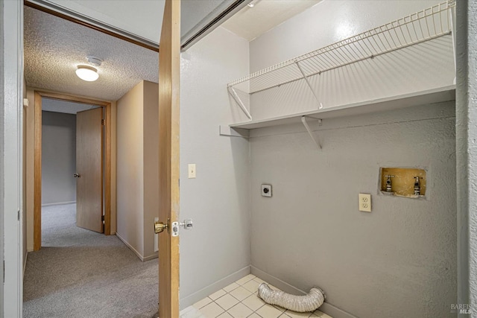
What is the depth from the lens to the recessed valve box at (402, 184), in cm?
127.5
